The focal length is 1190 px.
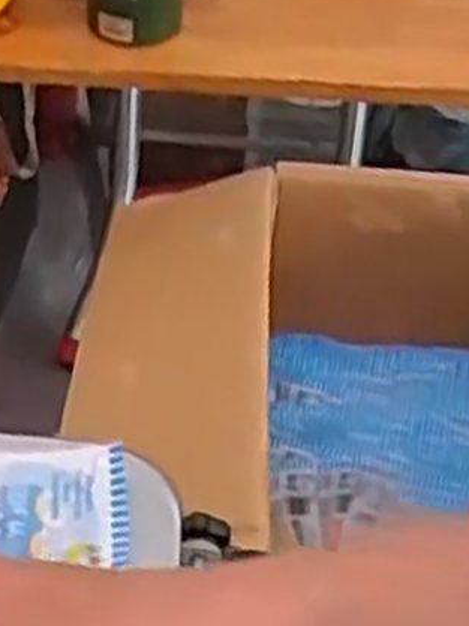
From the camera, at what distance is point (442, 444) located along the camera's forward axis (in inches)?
36.07

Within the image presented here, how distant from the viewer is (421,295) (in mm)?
941

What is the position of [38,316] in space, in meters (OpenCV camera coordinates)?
(-0.251, 0.005, 1.507)

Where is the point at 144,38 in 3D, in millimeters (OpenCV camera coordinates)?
(-72, -220, 943)

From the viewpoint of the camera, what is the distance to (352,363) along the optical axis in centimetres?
97.0

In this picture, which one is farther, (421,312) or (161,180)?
(161,180)

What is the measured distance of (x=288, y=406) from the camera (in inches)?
36.24

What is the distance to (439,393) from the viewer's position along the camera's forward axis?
3.143ft

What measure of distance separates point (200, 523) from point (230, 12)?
2.077 ft

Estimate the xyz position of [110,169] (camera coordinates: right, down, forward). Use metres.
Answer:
(-0.173, -0.198, 1.636)

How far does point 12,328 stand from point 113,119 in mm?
310

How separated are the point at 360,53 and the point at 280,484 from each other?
1.173 ft

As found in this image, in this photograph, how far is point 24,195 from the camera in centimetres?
145.6

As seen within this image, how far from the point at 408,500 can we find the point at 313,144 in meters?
0.845

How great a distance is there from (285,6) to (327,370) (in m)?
0.320

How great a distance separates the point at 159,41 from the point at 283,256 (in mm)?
198

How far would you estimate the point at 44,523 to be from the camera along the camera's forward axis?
0.432 meters

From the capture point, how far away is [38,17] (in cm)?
97.0

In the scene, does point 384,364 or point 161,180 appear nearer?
point 384,364

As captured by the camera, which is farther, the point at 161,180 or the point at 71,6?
the point at 161,180

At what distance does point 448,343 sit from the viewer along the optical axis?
3.226 feet
